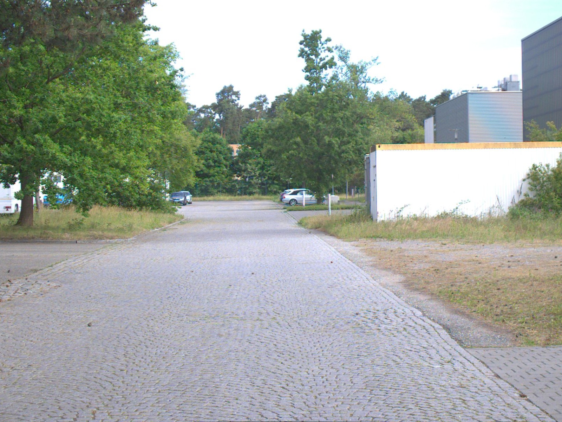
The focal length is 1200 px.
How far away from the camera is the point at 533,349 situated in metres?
11.3

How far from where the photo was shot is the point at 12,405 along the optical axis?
857 centimetres

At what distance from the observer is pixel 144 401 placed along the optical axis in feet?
28.4

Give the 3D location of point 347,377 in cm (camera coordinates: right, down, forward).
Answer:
(53, 133, 968)

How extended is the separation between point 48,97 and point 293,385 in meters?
29.1

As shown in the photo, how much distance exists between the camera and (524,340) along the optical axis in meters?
11.9

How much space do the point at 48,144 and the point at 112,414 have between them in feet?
92.9

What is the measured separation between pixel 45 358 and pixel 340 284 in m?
8.62

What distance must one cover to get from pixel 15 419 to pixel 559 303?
9.19 metres

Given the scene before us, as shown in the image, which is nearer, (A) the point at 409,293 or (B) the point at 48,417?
(B) the point at 48,417

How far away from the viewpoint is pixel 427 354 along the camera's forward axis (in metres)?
11.0

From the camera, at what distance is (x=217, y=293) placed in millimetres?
17488

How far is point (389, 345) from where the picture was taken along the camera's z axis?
11.5 metres

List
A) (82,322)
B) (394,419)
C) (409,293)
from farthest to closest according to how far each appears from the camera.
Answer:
(409,293) > (82,322) > (394,419)

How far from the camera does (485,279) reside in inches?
751

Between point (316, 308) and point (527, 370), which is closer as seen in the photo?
point (527, 370)

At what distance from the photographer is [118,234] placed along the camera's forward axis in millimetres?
38359

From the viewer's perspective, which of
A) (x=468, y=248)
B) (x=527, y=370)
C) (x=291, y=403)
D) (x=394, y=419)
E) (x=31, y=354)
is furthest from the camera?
(x=468, y=248)

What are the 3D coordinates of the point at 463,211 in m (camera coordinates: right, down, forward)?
(5.74, 0.00, 37.85)

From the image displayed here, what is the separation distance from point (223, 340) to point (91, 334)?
1639mm

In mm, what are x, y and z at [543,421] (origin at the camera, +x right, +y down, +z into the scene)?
(1732, 1379, 7955)

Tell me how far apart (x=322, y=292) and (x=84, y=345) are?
19.7ft

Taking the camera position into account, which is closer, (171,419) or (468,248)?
(171,419)
